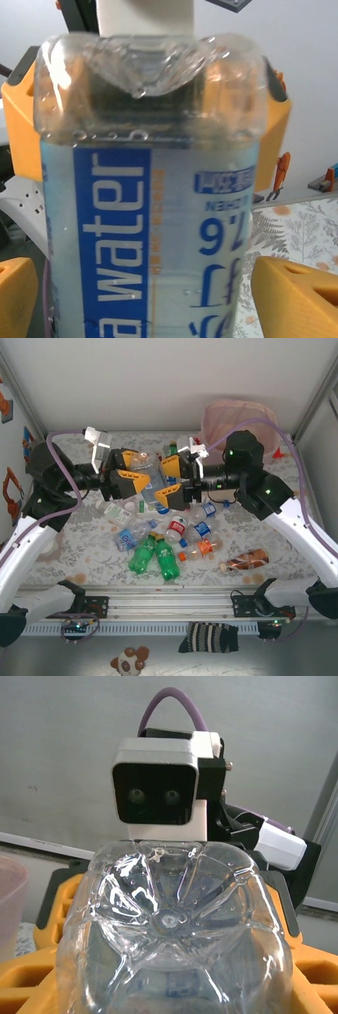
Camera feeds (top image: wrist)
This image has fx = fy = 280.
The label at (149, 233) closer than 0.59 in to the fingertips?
no
